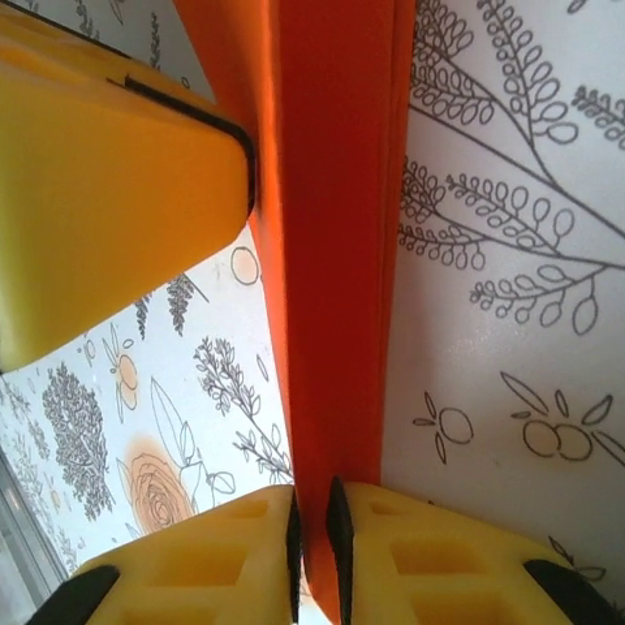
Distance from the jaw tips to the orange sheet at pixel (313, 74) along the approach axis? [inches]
Roughly 0.2 in ahead of the tips.
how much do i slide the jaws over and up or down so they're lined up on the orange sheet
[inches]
You'd go 0.0 in to the left and 2.8 in up.
